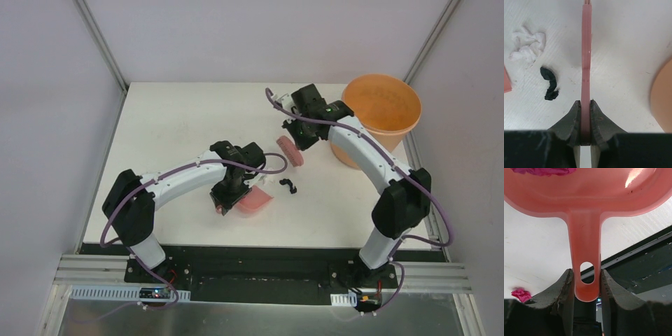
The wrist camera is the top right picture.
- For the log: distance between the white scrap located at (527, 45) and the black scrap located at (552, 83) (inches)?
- 3.2 inches.
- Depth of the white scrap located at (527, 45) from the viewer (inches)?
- 10.6 inches.
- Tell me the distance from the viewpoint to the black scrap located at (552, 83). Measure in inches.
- 11.4 inches.
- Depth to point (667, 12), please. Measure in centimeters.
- 28.1 centimeters.
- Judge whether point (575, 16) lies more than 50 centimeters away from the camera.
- No.
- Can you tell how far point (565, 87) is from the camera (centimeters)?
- 30.7 centimeters.
